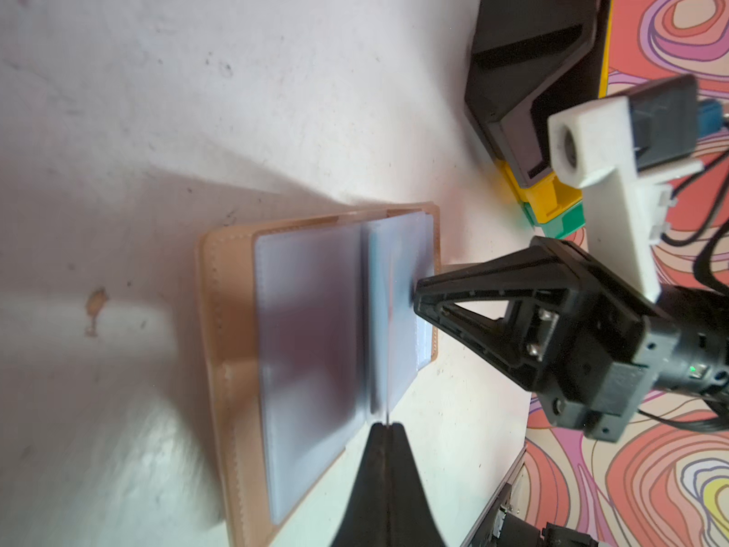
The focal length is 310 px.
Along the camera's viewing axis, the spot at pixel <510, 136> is 8 inches out.
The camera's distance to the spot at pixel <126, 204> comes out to 3 inches.
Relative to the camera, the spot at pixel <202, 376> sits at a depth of 4 inches.
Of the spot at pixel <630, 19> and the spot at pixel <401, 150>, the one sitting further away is the spot at pixel <630, 19>.
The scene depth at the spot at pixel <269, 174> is 4 inches.
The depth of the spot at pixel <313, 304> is 5 inches.
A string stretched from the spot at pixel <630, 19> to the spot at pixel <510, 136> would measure 21 inches.
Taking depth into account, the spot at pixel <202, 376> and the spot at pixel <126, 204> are 2 inches apart.
